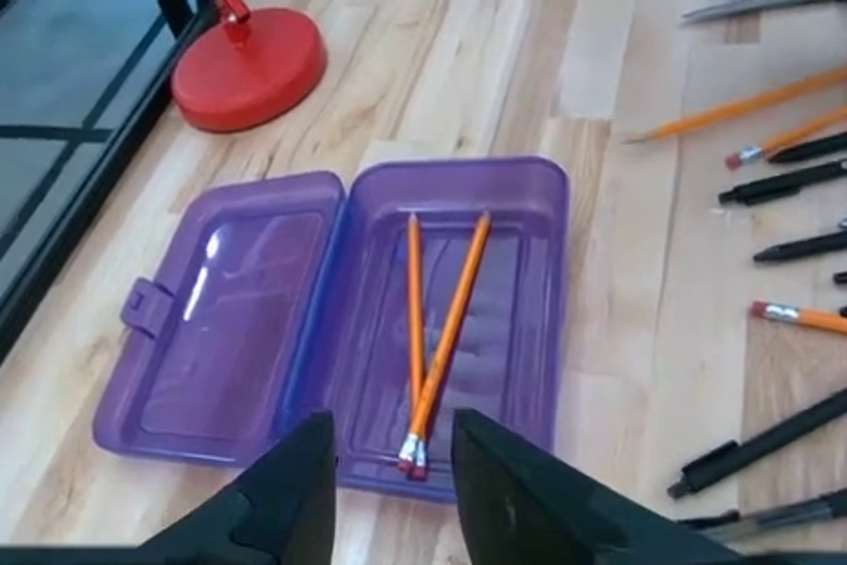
Query: Could you estimate how far the orange pencil seen at x=410, y=225 is from the fingertips of the gripper, in cm? No need to be exact.
Result: 32 centimetres
Query: Looking down the gripper's axis, how far ahead of the tips is the black pen seen at x=732, y=456, in cm? No need to be exact.
Result: 15 centimetres
Query: Give the lateral move that would center the gripper on the black pen seen at x=732, y=456. In cm, please. No need to be exact.
Result: right 18 centimetres
